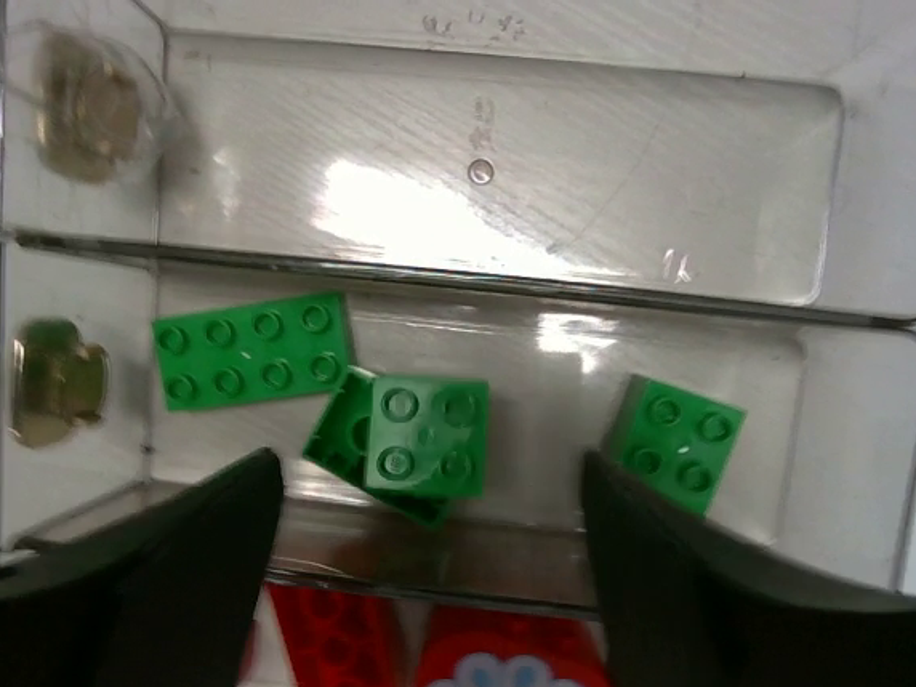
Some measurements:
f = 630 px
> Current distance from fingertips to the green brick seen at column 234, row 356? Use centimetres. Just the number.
9.0
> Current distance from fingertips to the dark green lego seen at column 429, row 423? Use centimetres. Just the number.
3.9
